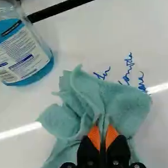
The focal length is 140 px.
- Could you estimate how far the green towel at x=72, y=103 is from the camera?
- about 17.6 centimetres
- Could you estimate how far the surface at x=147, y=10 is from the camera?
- about 30.8 centimetres
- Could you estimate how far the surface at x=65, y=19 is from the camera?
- about 36.0 centimetres
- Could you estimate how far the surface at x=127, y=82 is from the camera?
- about 24.0 centimetres
